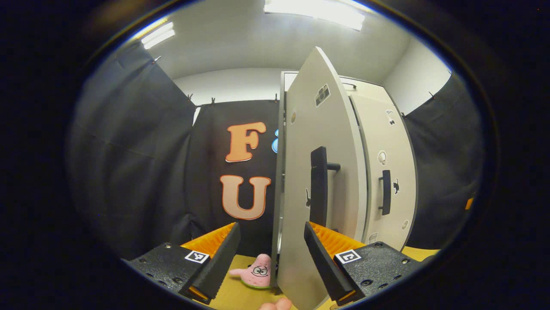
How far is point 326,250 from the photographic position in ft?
0.268

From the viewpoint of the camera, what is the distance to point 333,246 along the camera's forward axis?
0.283 feet

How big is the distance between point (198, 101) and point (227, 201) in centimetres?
105.7

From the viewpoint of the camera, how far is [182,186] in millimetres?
743

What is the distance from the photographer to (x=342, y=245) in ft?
0.277

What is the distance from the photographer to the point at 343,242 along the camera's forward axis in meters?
0.089

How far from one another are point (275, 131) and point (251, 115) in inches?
9.67

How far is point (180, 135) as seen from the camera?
0.787 metres

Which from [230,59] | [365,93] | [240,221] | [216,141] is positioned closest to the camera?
[365,93]

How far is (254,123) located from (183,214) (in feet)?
2.838

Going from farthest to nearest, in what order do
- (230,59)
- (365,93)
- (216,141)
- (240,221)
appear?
(230,59) > (216,141) > (240,221) > (365,93)

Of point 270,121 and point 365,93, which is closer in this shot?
point 365,93

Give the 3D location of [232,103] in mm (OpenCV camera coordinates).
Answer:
(-345, -507, 1029)

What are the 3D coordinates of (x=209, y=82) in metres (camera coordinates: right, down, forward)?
(-0.829, -1.100, 1.384)

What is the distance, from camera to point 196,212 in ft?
2.420

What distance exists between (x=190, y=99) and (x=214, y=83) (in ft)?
1.846

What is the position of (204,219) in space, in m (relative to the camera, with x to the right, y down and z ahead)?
(-0.465, 0.471, 0.748)

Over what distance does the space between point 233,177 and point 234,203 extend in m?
0.186

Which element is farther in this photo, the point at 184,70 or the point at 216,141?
the point at 184,70

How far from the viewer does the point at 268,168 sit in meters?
0.824

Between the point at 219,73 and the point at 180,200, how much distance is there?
5.693 feet

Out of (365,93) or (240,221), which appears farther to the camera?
(240,221)

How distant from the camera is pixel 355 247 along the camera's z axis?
0.251 ft
